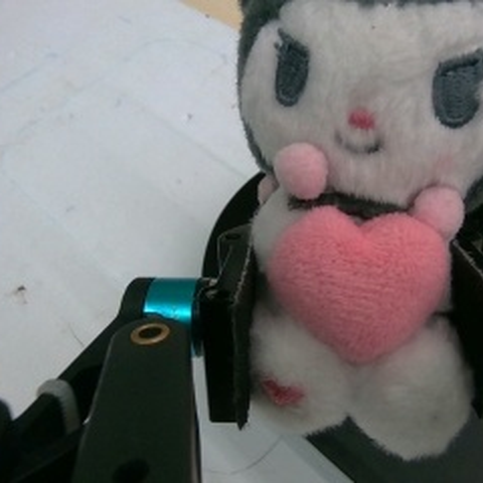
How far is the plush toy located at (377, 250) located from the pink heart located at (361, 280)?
0.5 cm
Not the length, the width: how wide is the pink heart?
2.2 cm
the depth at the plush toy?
5.8 cm
